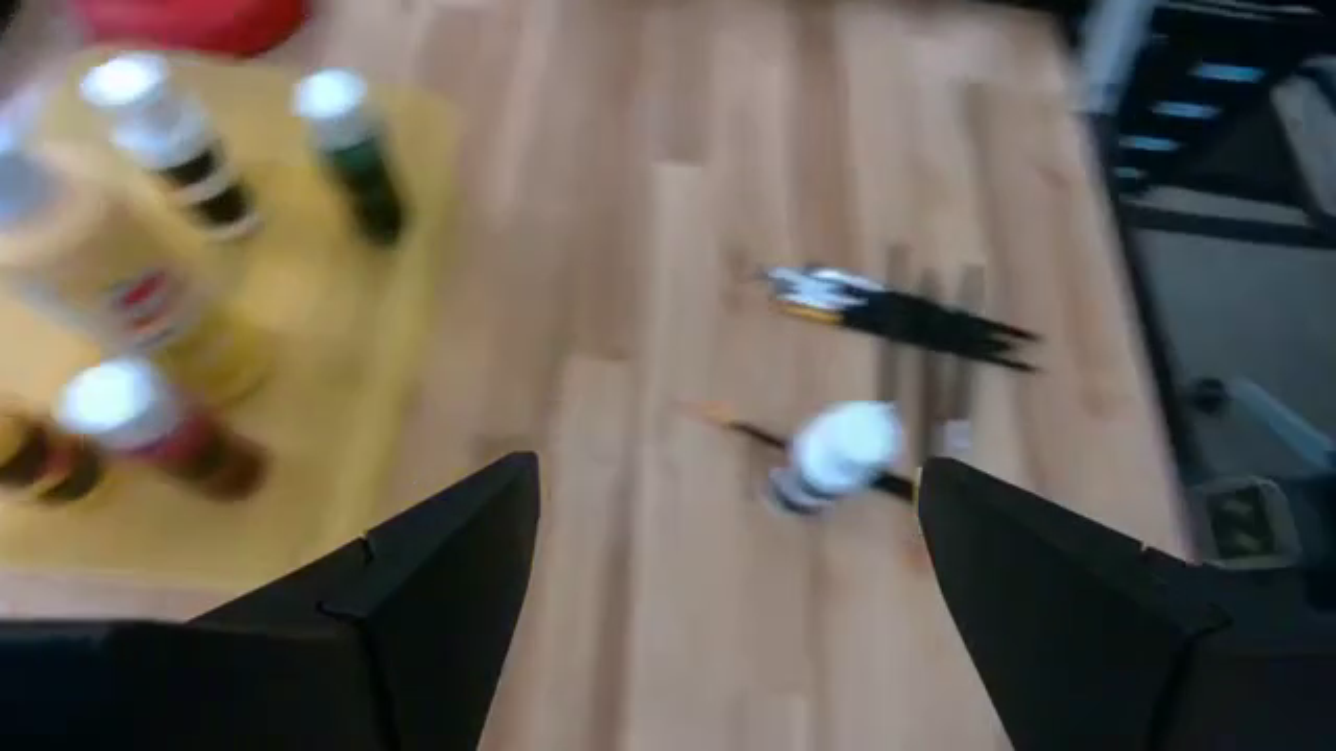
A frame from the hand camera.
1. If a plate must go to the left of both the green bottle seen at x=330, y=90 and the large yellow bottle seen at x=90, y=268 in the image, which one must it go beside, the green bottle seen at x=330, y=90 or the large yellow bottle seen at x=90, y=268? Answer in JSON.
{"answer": "the large yellow bottle"}
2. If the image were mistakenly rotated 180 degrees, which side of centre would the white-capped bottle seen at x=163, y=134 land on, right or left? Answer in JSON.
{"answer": "right"}
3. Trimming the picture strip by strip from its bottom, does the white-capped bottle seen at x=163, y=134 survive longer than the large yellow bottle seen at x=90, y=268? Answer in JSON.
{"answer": "yes"}
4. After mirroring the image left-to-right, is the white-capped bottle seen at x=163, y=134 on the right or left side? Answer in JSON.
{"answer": "right"}
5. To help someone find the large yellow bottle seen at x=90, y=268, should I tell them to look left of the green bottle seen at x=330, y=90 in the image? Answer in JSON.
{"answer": "yes"}
